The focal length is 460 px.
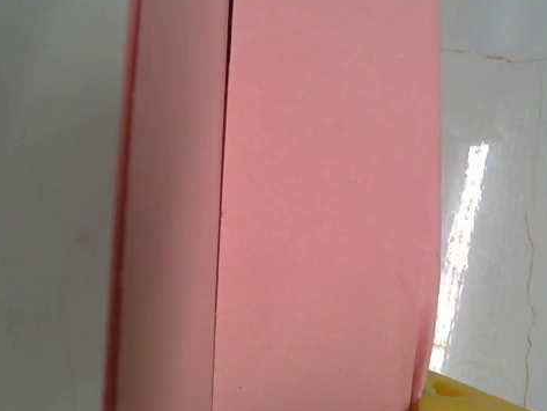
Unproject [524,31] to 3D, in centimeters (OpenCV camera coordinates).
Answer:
(12.6, -8.7, 22.3)

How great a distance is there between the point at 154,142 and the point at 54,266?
148 millimetres

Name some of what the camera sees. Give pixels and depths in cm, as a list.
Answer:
- paper box (313, 229): 6.9 cm

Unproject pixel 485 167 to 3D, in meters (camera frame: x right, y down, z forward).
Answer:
(0.100, -0.018, 0.209)

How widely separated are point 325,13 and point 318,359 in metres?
0.054

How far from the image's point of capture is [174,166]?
6.2cm

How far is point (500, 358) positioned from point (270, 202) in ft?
0.582

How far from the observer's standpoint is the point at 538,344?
7.77 inches

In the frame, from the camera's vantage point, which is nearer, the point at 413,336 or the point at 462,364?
the point at 413,336

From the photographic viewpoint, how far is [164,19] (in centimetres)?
6.3

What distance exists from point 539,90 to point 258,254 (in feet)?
0.695

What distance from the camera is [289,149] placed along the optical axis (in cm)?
7.0

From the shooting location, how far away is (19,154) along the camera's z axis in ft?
0.628

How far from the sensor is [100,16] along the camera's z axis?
0.204m

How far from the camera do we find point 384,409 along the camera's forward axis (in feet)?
0.216

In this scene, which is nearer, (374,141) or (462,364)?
(374,141)

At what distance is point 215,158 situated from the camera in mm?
67

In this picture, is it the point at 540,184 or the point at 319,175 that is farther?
the point at 540,184
